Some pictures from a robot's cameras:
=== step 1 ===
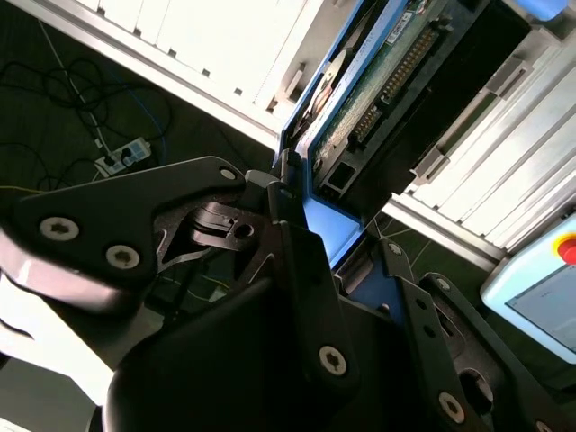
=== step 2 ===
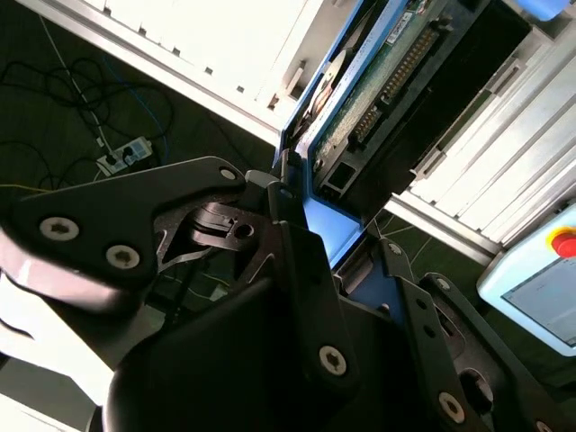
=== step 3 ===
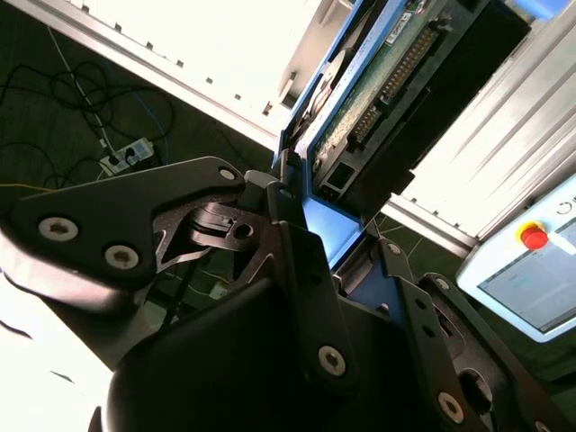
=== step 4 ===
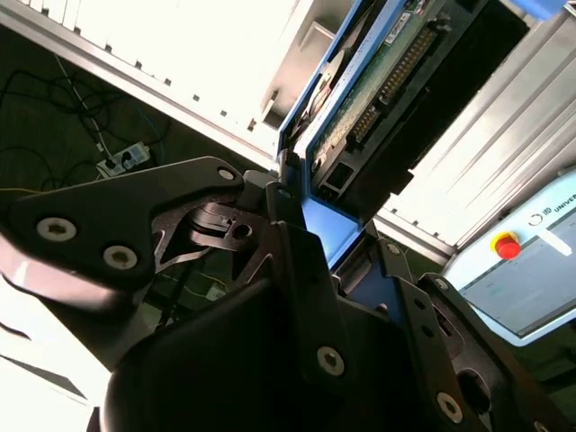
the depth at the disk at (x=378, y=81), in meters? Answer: 0.117
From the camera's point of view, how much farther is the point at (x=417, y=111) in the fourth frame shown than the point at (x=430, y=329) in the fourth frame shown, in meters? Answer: 0.023
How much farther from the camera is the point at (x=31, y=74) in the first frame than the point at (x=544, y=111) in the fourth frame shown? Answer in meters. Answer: 0.754
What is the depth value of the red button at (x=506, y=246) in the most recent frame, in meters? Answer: 0.474
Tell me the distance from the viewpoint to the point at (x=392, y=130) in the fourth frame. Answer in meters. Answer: 0.118
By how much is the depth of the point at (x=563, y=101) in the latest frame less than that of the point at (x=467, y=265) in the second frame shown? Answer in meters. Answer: 1.110
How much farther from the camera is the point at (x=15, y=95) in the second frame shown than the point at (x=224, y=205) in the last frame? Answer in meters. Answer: 1.130
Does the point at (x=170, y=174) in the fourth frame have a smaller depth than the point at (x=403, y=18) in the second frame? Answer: yes
